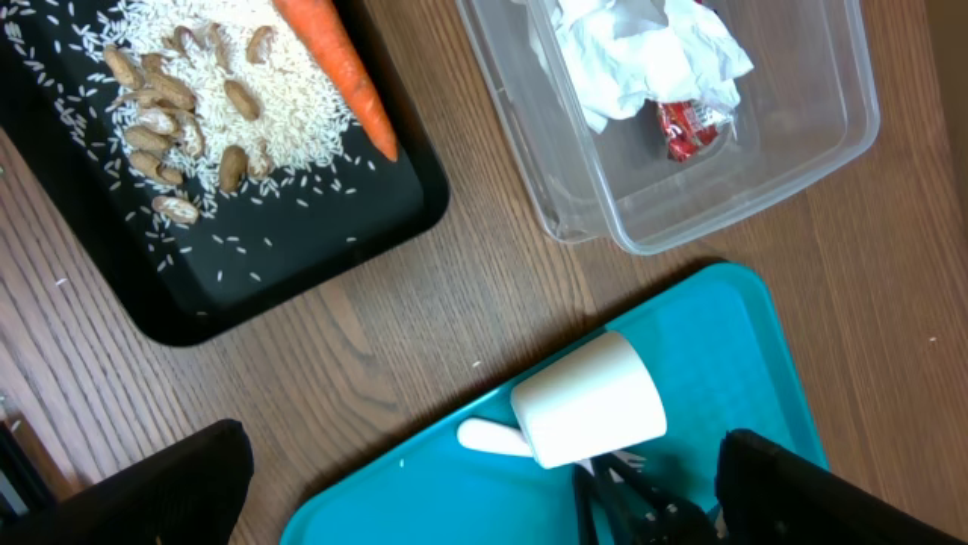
Q: If the image were flipped top-to-bottom, would the white cup lie to the right or left of the carrot?
Options: left | right
A: right
Q: Which of the white cup or the carrot would a wiper moving upward from the image's bottom border reach sooner?
Options: the carrot | the white cup
A: the white cup
Q: If the camera image were flipped horizontally, on which side of the carrot would the white cup appear, right or left?
Options: right | left
A: left
